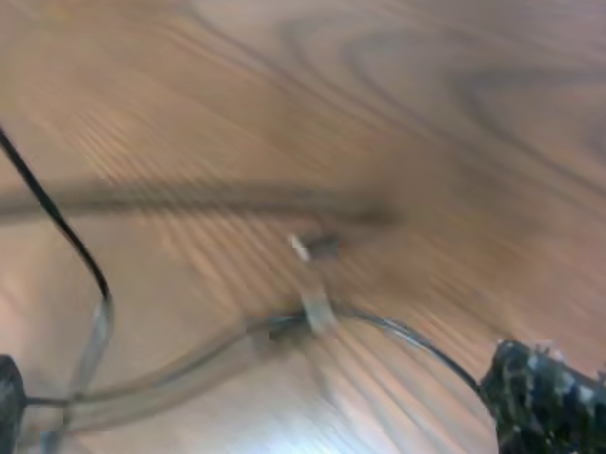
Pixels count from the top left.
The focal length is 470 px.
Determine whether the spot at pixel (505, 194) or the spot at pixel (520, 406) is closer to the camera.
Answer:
The nearer one is the spot at pixel (520, 406).
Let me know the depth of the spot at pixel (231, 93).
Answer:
The depth is 48.7 centimetres.
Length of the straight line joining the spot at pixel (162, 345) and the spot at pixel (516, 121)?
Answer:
My estimate is 33.6 centimetres.
